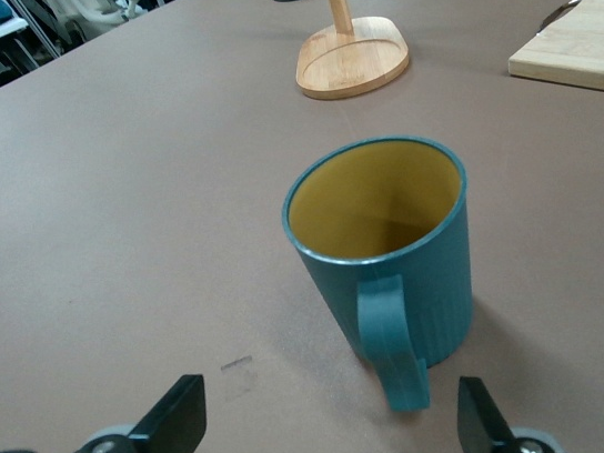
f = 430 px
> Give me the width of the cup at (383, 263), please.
Close to 7.1 cm.
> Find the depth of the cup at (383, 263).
About 16.1 cm from the camera.
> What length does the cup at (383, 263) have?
Approximately 12.1 cm.
